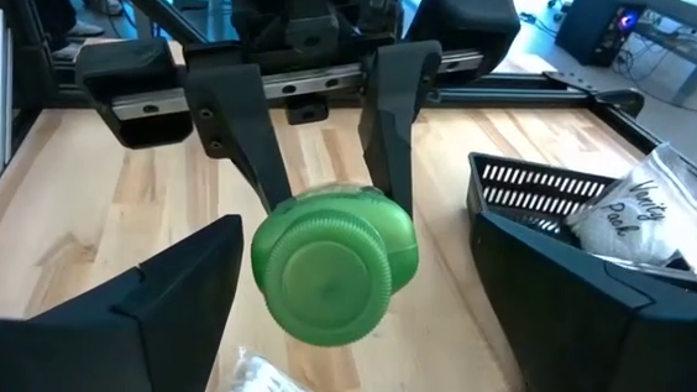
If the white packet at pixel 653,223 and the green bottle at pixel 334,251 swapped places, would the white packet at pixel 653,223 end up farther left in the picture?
Yes
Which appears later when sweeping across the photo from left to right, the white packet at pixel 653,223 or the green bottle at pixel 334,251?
The white packet
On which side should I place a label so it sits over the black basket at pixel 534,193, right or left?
Right
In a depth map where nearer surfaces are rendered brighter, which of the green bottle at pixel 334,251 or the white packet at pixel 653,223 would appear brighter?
The green bottle
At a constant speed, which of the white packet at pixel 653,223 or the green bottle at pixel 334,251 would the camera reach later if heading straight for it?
The white packet
